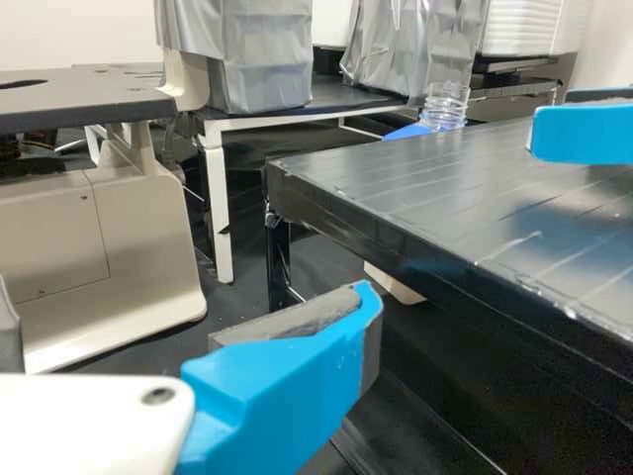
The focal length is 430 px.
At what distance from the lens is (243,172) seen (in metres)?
0.69

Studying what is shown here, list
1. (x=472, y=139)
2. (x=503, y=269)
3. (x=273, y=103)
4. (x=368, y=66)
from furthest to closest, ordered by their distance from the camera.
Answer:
(x=368, y=66)
(x=273, y=103)
(x=472, y=139)
(x=503, y=269)

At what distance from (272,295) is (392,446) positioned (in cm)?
11.9

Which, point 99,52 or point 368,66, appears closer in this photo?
point 368,66

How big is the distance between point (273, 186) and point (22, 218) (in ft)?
0.55

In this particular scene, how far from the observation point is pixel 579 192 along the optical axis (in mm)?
215

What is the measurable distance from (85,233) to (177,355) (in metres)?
0.11

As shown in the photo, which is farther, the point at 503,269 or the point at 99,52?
the point at 99,52

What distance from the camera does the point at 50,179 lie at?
30.1 centimetres

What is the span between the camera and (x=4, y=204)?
0.27m

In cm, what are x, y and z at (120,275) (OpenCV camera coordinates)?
(-14.8, 2.8, 32.8)

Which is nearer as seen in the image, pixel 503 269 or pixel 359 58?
pixel 503 269

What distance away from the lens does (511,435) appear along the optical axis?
0.28 meters

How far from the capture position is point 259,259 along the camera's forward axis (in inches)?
18.12

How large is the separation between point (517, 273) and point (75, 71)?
0.38 metres

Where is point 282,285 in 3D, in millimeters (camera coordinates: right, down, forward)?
(-23, 32, 289)

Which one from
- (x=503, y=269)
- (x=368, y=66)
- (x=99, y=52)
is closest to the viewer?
(x=503, y=269)

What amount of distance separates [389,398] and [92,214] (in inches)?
9.47

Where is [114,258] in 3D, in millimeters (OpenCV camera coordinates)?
(-149, 15, 321)

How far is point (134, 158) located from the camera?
32.6 centimetres

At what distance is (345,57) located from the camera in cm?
52.5

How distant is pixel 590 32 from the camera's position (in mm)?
601

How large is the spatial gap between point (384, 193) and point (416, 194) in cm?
1.6
